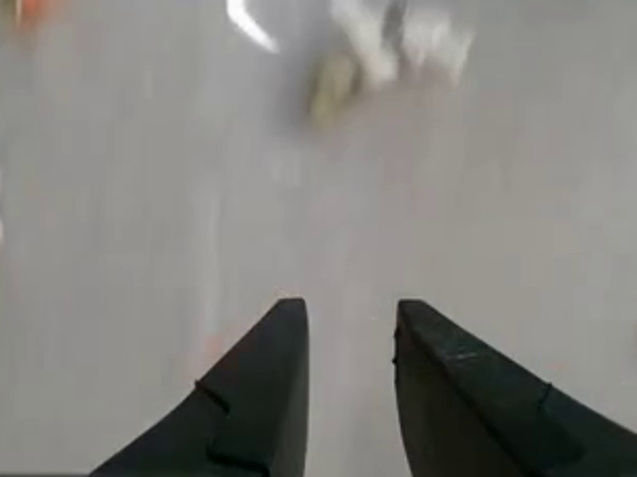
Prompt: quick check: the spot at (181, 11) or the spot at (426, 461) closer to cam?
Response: The closer one is the spot at (426, 461).

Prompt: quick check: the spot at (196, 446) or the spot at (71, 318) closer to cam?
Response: The closer one is the spot at (196, 446).

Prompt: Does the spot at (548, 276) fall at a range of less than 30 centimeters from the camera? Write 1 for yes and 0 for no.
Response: 1

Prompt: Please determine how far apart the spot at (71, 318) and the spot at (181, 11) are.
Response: Approximately 11.8 centimeters.

